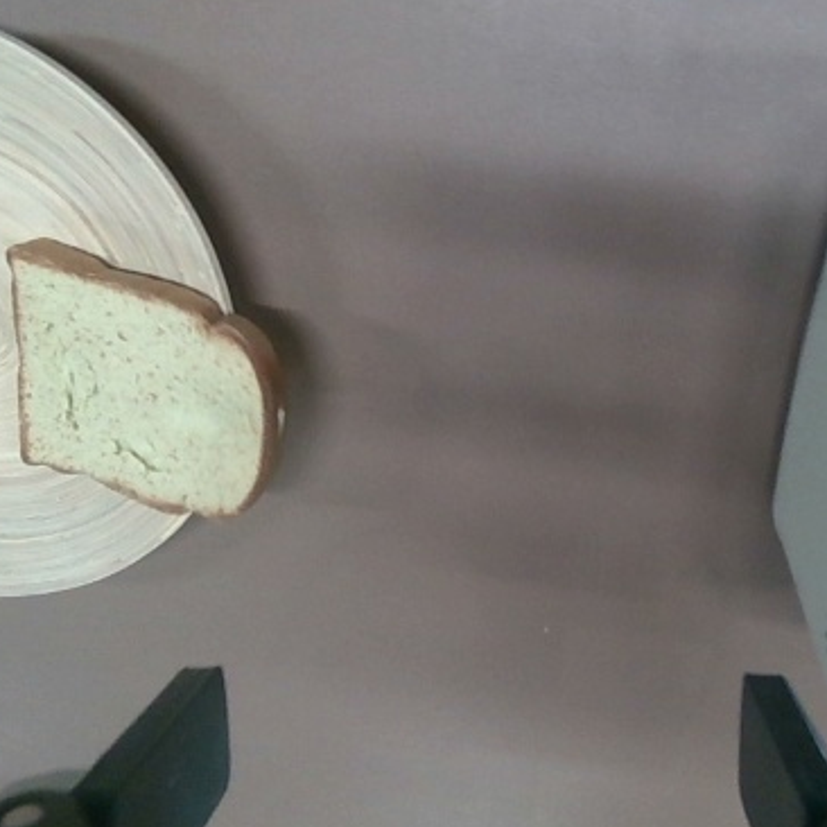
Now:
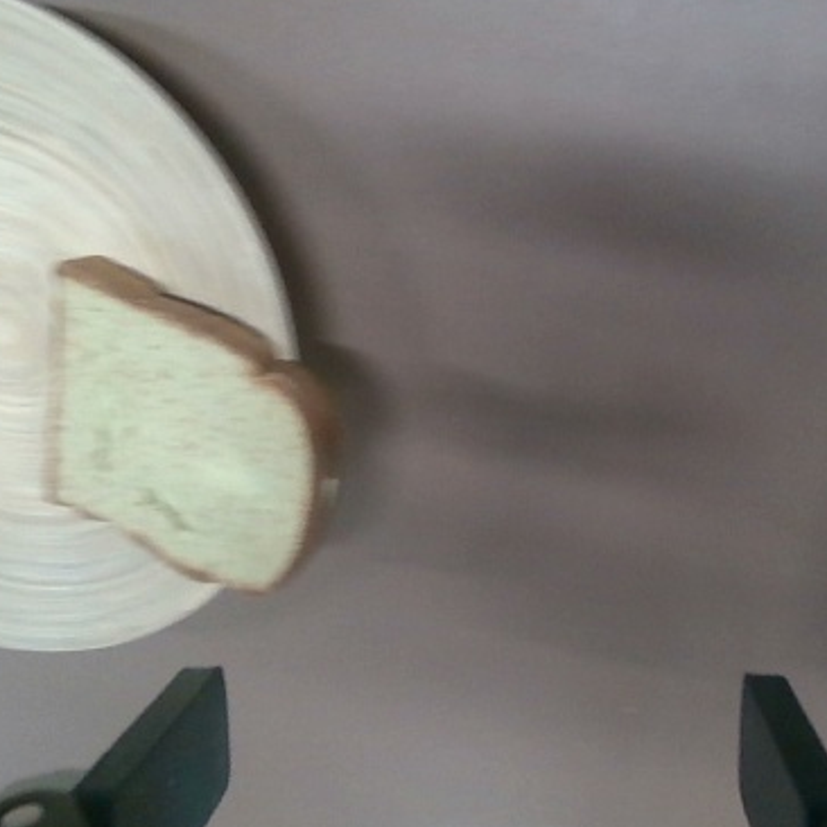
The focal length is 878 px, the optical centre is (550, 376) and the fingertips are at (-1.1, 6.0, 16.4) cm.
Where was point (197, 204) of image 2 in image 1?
[127, 183]
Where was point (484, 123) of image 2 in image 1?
[383, 101]
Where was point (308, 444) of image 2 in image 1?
[257, 382]
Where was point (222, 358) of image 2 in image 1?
[172, 316]
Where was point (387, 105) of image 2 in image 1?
[297, 90]
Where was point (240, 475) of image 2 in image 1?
[199, 417]
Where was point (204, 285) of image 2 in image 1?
[145, 256]
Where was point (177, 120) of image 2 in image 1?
[101, 108]
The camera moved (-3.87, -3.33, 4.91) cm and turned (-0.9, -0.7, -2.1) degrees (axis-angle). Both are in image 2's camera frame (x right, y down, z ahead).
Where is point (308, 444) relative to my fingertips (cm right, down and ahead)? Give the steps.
Same point in image 1: (257, 382)
Lens distortion: small
Without the rotation = (257, 382) rotated by (0.9, 0.7, 2.1) degrees = (269, 358)
Disparity in y = 358 − 444 = -86 px
Pixels from centre = 358 − 376 = -18 px
Depth = (focal length × move down − pixels from centre × move ahead) ÷ disparity = (878 × (-3.33) − (-18) × 4.91) ÷ (-86) = (-2923.74 − (-88.38)) ÷ (-86) = -2835.36 ÷ (-86) = 33.0 cm
Right of the camera = (x − centre x) × depth ÷ focal length = (308 − 550) × 33.0 ÷ 878 = -9.1 cm
Down from the camera = (y − centre y) × depth ÷ focal length = (444 − 376) × 33.0 ÷ 878 = 2.6 cm
Offset = (right, down, depth) − fingertips = (-9.1, 2.6, 33.0) − (-1.1, 6.0, 16.4) = (-8.0, -3.4, 16.6) cm
Would closing now pinch that exact spot? no
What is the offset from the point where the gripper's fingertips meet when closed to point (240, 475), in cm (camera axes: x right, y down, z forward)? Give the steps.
Same point in image 1: (199, 417)
Lens distortion: small
Without the rotation = (199, 417) rotated by (0.9, 0.7, 2.1) degrees = (211, 390)
Disparity in y = 390 − 475 = -85 px
Pixels from centre = 390 − 376 = 14 px
Depth = (focal length × move down − pixels from centre × move ahead) ÷ disparity = (878 × (-3.33) − 14 × 4.91) ÷ (-85) = (-2923.74 − 68.74) ÷ (-85) = -2992.48 ÷ (-85) = 35.2 cm
Right of the camera = (x − centre x) × depth ÷ focal length = (240 − 550) × 35.2 ÷ 878 = -12.4 cm
Down from the camera = (y − centre y) × depth ÷ focal length = (475 − 376) × 35.2 ÷ 878 = 4.0 cm
Offset = (right, down, depth) − fingertips = (-12.4, 4.0, 35.2) − (-1.1, 6.0, 16.4) = (-11.3, -2.0, 18.8) cm
Would closing now pinch that exact spot? no
